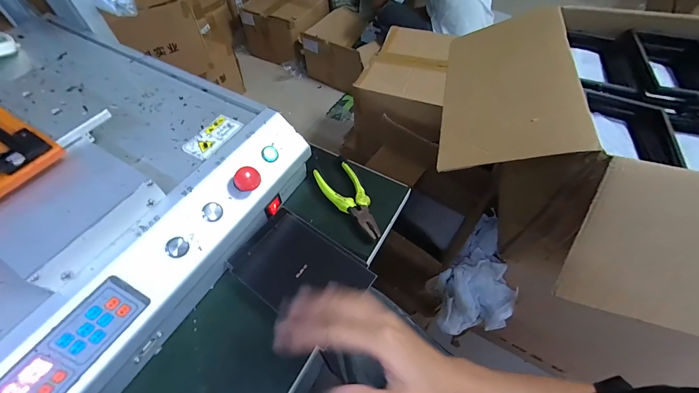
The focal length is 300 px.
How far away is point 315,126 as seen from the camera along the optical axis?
1.661 m

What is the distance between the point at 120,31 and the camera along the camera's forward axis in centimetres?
110.4

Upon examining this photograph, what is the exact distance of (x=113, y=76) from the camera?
0.444 meters

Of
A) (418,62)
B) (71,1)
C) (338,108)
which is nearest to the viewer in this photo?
(71,1)

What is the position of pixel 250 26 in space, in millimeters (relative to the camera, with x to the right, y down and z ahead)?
(-603, -1035, 1841)

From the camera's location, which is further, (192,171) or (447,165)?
(447,165)

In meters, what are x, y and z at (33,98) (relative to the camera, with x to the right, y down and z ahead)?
(-0.363, -0.113, 0.349)

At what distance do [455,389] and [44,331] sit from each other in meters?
0.339

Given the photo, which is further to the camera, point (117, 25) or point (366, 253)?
point (117, 25)

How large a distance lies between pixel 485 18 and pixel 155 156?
1674mm

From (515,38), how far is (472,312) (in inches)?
19.77

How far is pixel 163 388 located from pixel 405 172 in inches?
28.86

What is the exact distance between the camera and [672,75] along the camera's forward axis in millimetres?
520

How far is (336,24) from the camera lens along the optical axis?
1796mm

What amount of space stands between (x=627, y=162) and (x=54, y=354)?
0.579m

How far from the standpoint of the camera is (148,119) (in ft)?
1.289

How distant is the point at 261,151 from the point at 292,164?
0.043 metres

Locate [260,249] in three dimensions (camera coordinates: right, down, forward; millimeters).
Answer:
(-114, 68, 388)

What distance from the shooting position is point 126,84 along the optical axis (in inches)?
17.06

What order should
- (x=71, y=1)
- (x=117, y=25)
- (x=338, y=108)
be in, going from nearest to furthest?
(x=71, y=1) → (x=117, y=25) → (x=338, y=108)

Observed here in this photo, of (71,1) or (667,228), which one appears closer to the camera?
(667,228)

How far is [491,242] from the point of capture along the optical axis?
63.3 centimetres

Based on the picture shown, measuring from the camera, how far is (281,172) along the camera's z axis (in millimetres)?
387
